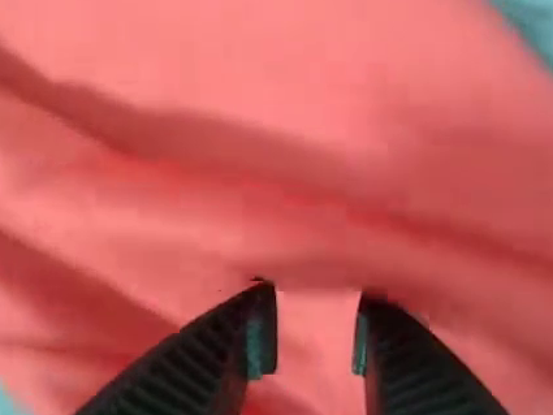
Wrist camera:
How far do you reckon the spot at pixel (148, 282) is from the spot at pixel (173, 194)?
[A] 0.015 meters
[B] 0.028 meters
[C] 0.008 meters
B
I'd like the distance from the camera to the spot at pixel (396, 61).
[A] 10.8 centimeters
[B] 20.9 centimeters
A
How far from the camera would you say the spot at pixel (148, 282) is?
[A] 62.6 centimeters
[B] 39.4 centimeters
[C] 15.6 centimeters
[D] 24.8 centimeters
C
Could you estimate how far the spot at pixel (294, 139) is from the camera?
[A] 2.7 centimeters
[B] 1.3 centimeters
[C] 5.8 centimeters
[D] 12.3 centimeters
D
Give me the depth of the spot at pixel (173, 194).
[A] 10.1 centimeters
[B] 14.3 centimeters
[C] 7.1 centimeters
B
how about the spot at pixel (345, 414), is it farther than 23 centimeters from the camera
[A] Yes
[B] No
B
